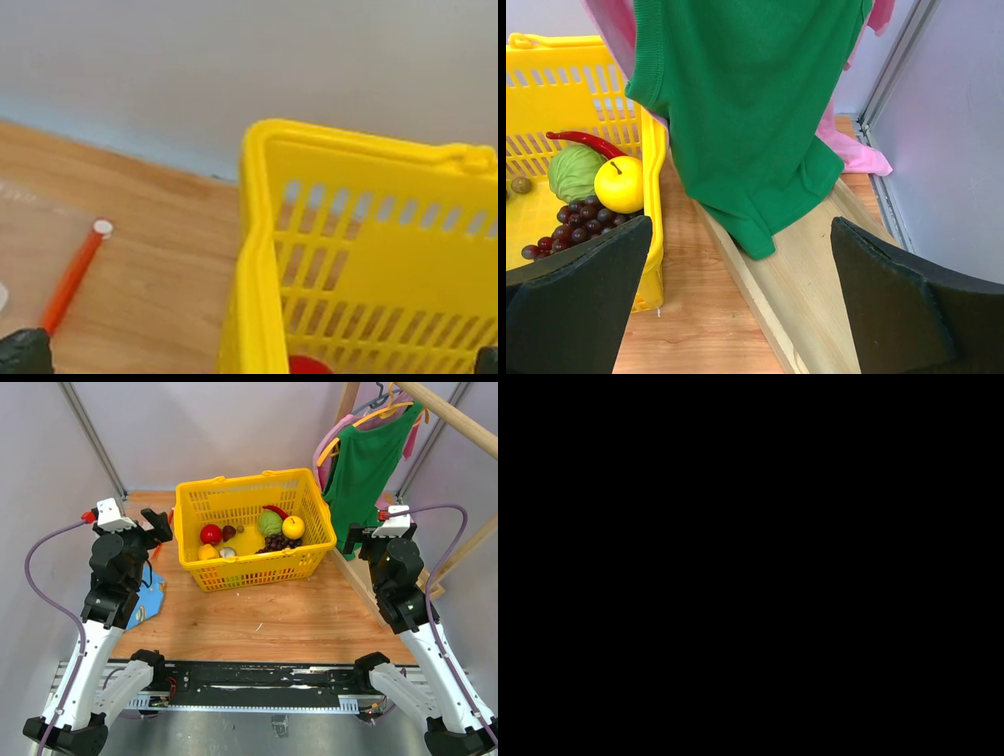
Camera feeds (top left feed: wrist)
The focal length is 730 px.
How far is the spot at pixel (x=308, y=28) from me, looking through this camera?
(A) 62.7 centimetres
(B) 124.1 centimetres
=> A
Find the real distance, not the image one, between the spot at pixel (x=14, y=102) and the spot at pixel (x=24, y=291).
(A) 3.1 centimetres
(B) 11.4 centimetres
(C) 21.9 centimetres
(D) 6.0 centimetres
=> C
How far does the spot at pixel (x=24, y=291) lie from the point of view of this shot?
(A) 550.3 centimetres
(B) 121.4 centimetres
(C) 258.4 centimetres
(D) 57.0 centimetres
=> D
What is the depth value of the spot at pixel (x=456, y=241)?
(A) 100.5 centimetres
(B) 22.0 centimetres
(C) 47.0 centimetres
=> C
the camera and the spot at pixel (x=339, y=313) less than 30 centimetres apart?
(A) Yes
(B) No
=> B
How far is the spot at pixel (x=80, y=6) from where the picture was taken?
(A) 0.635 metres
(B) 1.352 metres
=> A
